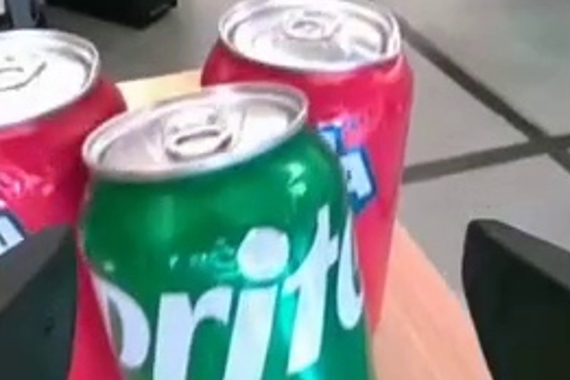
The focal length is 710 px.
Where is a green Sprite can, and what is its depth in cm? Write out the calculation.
Position in the image: (215, 212)
Opposite edges: (112, 339), (360, 300)
Span in the image = sqrt((360 - 112)^2 + (339 - 300)^2) = 251 px
Physical span ≈ 6.0 cm
Distance = focal length * physical span / span in the image = 710 * 6.0 / 251 = 17.0 cm
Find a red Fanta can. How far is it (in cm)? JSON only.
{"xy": [12, 97], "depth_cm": 18.8}
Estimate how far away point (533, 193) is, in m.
1.82
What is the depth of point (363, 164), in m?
0.21
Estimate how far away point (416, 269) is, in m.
0.46
